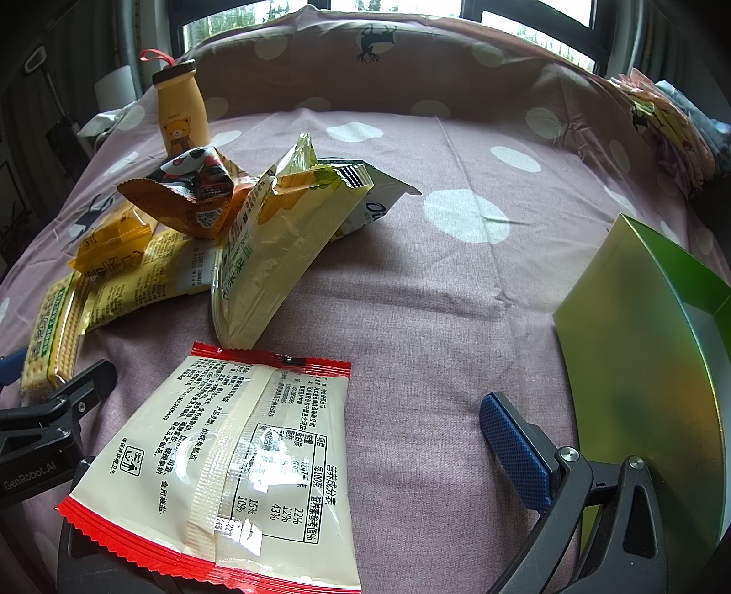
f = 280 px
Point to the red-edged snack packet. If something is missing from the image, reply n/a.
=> (228,462)
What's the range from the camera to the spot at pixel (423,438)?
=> 10 cm.
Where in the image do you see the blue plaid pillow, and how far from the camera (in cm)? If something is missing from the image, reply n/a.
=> n/a
